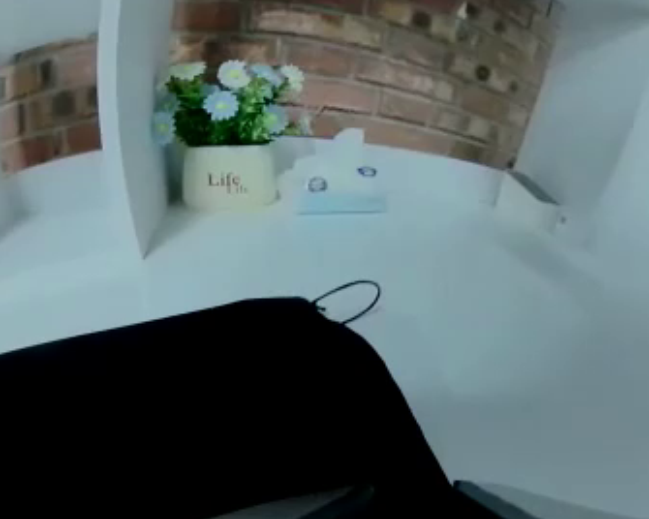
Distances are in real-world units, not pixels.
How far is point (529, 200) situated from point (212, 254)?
54.5 centimetres

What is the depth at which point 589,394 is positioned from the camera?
141 mm

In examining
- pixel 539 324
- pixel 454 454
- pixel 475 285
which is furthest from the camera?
pixel 475 285

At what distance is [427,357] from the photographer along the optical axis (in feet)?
0.593

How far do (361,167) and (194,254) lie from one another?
247mm

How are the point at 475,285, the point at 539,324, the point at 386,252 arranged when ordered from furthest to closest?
the point at 386,252 > the point at 475,285 > the point at 539,324

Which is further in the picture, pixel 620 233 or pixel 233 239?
pixel 620 233

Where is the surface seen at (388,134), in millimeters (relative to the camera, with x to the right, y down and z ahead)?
(118, -258, 597)

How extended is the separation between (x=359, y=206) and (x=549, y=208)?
0.388 m

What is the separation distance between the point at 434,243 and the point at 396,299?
5.90 inches

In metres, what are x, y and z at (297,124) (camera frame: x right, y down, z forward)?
(-0.041, -0.180, 0.407)

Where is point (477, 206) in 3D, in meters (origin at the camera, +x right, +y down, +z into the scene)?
(0.307, -0.125, 0.566)

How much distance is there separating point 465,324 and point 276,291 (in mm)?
157

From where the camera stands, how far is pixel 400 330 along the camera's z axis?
0.206m

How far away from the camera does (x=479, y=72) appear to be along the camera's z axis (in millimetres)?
565

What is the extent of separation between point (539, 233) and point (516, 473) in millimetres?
528

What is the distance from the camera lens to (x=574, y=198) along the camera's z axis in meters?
0.473

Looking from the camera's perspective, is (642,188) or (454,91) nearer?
(642,188)

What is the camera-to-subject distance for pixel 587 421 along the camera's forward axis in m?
0.121

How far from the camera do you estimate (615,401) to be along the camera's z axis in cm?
13.2

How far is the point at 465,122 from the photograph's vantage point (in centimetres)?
61.8

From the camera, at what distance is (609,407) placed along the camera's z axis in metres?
0.128

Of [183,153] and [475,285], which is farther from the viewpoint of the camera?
[183,153]
